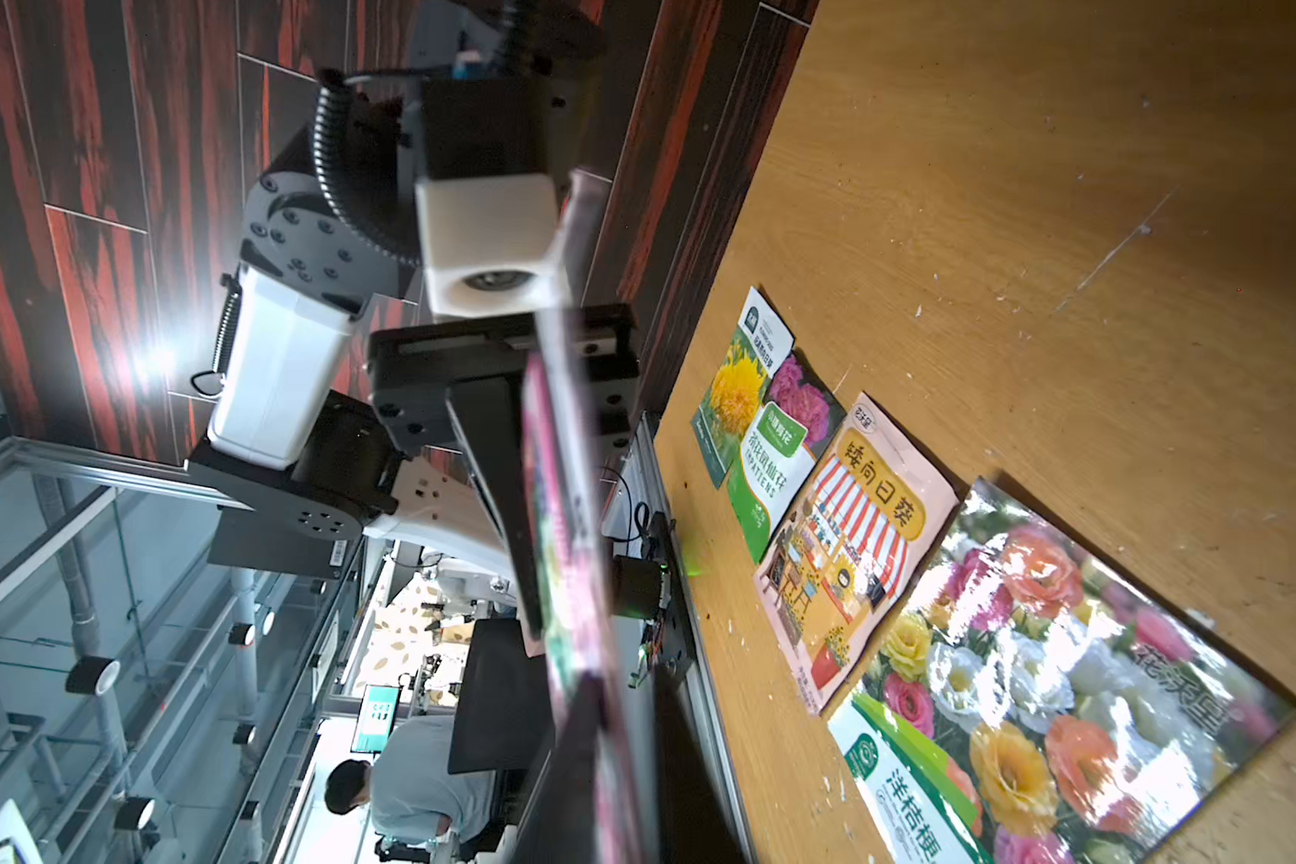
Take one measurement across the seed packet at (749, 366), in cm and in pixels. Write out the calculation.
Real span ~ 17.4 cm
Edge pixels: (706, 467), (774, 311)
Span in pixels = sqrt((774 - 706)**2 + (467 - 311)**2) = 170 px
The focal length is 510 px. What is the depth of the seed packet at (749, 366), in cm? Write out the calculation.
Distance = focal length * real span / span in pixels = 510 * 17.4 / 170 = 52.2 cm
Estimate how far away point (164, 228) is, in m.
0.67
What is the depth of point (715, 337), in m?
0.63
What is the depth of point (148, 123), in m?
0.61
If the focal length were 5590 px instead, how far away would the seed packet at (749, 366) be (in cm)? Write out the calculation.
Distance = focal length * real span / span in pixels = 5590 * 17.4 / 170 = 572.2 cm
